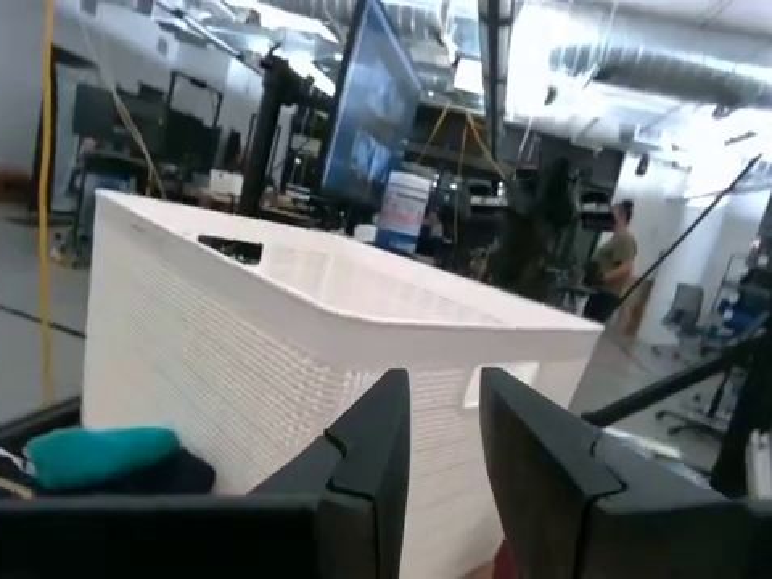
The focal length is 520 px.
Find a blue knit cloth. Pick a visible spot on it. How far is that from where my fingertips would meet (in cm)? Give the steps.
Where the fingertips would meet: pixel (440, 386), depth ≈ 11.0 cm
Blue knit cloth: pixel (82, 457), depth ≈ 23.9 cm
Ahead = object depth - fingertip depth = 23.9 - 11.0 = 12.9 cm
Right of the fingertips ≈ -15.3 cm
Down from the fingertips ≈ 5.6 cm
Straight-line distance = √(ahead² + right² + down²) = √(12.9² + (-15.3)² + 5.6²) = 20.8 cm
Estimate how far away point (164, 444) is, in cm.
27.2
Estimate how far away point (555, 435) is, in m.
0.07
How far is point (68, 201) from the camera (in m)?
5.00
